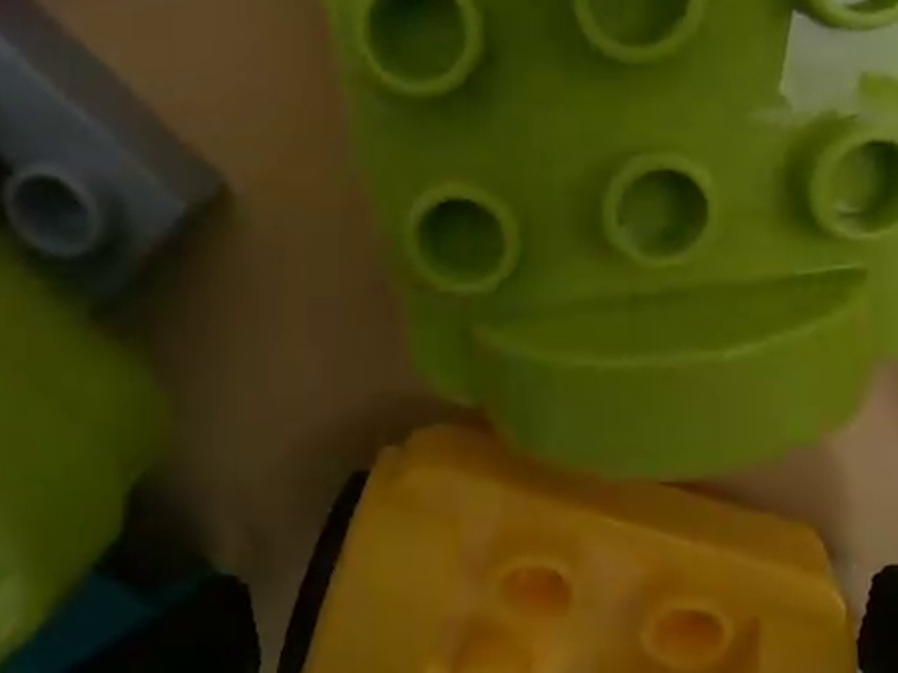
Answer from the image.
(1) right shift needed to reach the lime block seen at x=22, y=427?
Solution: no
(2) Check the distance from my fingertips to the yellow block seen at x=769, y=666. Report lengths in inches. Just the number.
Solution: 1.0
